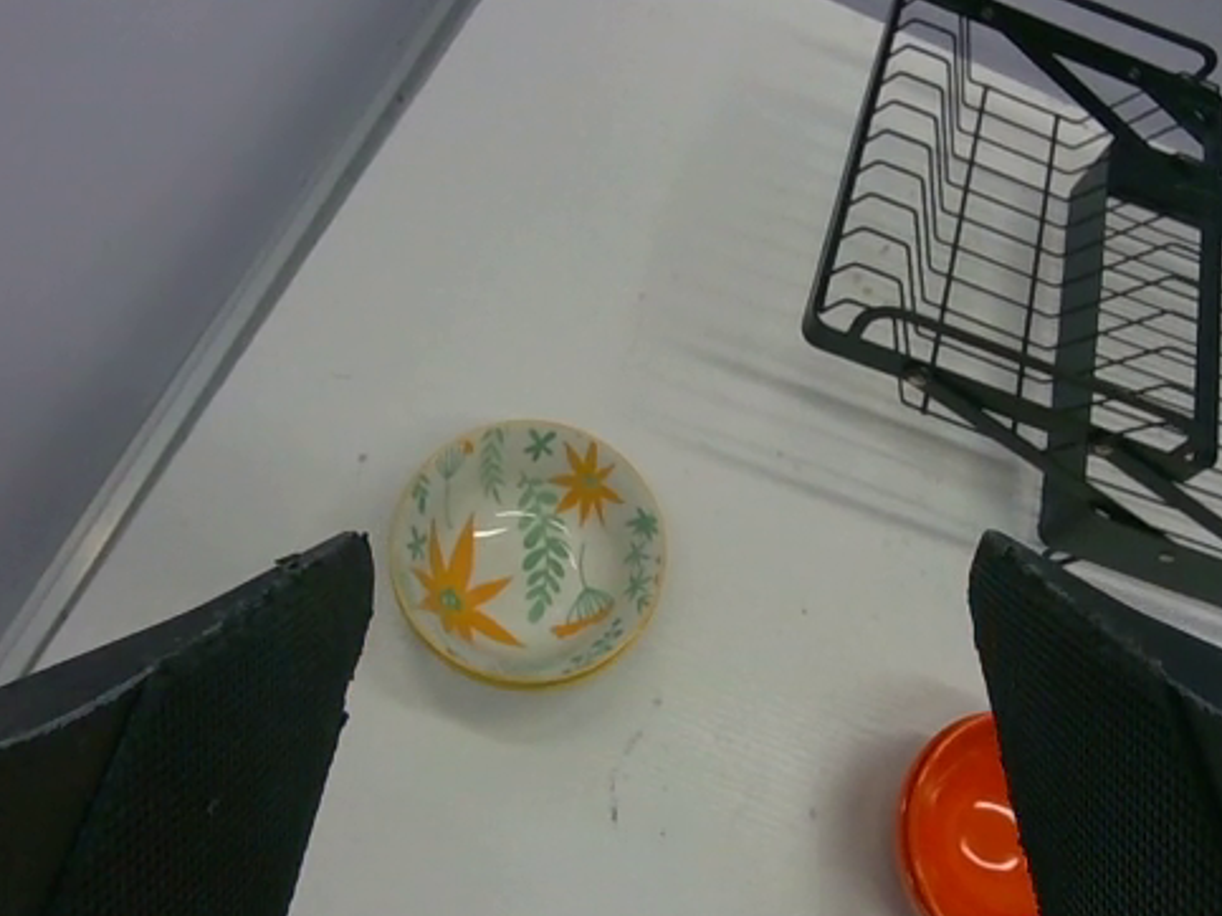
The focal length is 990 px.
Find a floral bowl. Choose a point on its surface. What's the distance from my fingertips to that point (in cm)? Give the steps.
Where the fingertips would meet: pixel (660, 599), depth ~ 14.8 cm
Floral bowl: pixel (527, 535), depth ~ 48.1 cm
Ahead = object depth - fingertip depth = 48.1 - 14.8 = 33.3 cm
Right of the fingertips ~ -8.3 cm
Down from the fingertips ~ 2.4 cm
Straight-line distance = sqrt(ahead**2 + right**2 + down**2) = sqrt(33.3**2 + (-8.3)**2 + 2.4**2) = 34.4 cm
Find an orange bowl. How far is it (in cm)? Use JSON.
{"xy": [965, 876], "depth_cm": 44.5}
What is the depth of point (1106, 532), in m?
0.508
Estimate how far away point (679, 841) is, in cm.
45.7
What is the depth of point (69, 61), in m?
0.383
